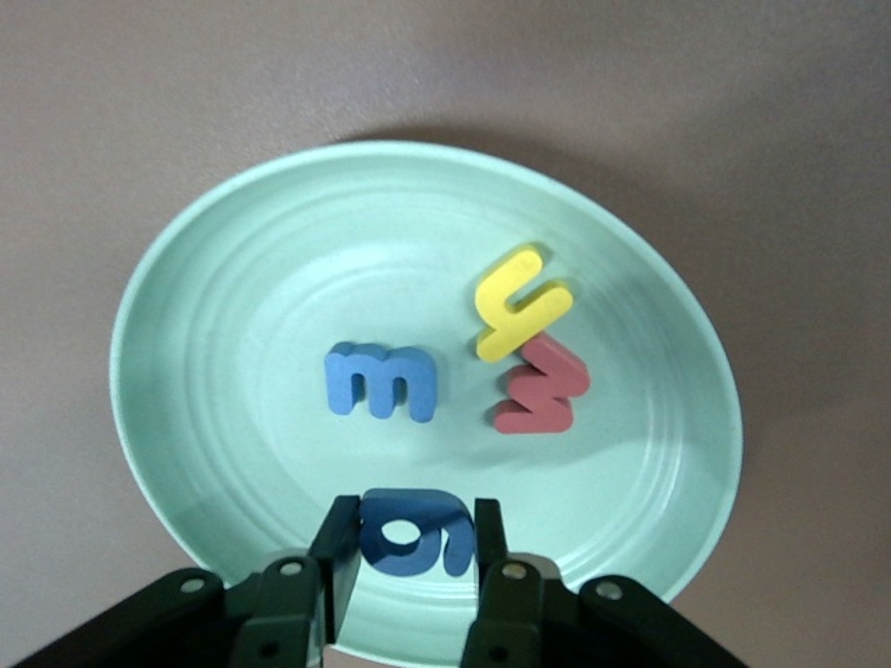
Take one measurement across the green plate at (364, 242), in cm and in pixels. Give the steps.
True size ~ 18.2 cm
Edge pixels: (112, 355), (731, 377)
Size in pixels = sqrt((731 - 112)**2 + (377 - 355)**2) = 619 px
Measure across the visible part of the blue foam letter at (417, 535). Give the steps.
True size ~ 2.3 cm
Edge pixels: (417, 490), (417, 574)
Size in pixels = 574 - 490 = 84 px
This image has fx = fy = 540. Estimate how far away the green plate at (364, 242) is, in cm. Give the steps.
Distance = focal length * true size / size in pixels = 540 * 18.2 / 619 = 15.9 cm
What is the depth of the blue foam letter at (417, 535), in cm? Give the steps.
Distance = focal length * true size / size in pixels = 540 * 2.3 / 84 = 14.8 cm
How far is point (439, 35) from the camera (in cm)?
14.3
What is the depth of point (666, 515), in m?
0.18
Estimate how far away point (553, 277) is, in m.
0.16
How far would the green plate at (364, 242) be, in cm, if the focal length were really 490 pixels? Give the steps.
Distance = focal length * true size / size in pixels = 490 * 18.2 / 619 = 14.4 cm
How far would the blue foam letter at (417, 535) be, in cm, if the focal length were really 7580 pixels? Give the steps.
Distance = focal length * true size / size in pixels = 7580 * 2.3 / 84 = 207.5 cm
